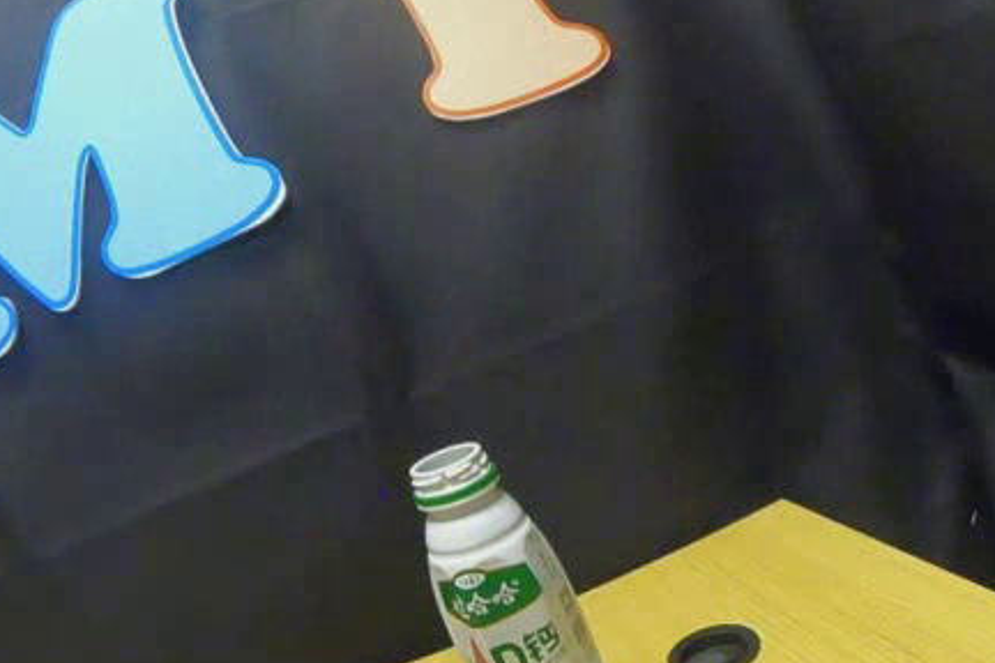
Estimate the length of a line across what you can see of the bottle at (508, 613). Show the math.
Real size ≈ 6.3 cm
Endpoints: (449, 638), (573, 587)
Size in pixels = √((573 - 449)² + (638 - 587)²) = 134 px
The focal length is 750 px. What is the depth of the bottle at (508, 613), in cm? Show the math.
Distance from the camera = focal length · real size / size in pixels = 750 · 6.3 / 134 = 35.3 cm
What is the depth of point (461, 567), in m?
0.331
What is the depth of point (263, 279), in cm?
54.8
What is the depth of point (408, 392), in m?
0.572
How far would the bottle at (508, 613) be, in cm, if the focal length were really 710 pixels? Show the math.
Distance from the camera = focal length · real size / size in pixels = 710 · 6.3 / 134 = 33.4 cm
